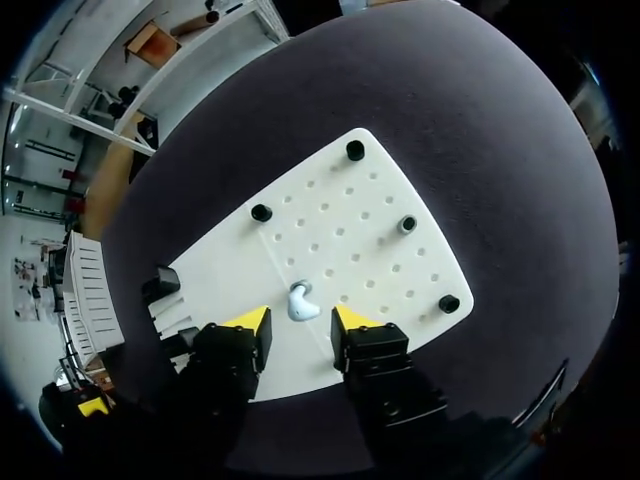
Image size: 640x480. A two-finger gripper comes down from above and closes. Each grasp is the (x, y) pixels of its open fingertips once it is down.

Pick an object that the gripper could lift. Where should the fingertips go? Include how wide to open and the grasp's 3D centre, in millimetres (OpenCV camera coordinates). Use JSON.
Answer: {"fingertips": [[286, 319], [329, 274]], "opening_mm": 44, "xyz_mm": [0, 42, 134]}

